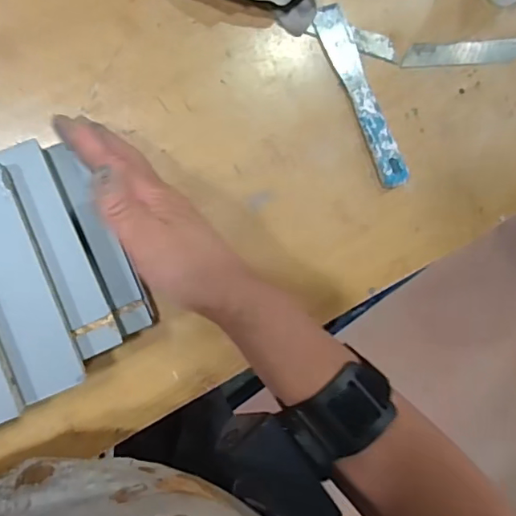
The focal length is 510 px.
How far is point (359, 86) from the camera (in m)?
0.37
